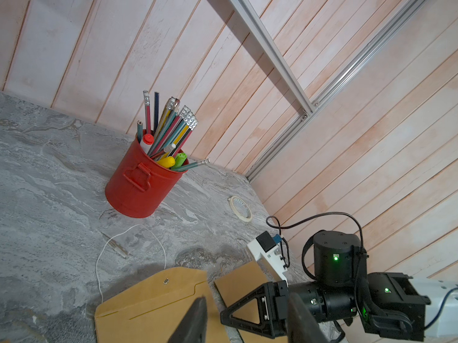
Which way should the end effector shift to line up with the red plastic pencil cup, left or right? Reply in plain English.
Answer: To bring the tool in line with the red plastic pencil cup, nudge it left.
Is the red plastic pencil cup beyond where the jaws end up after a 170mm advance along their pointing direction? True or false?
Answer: True
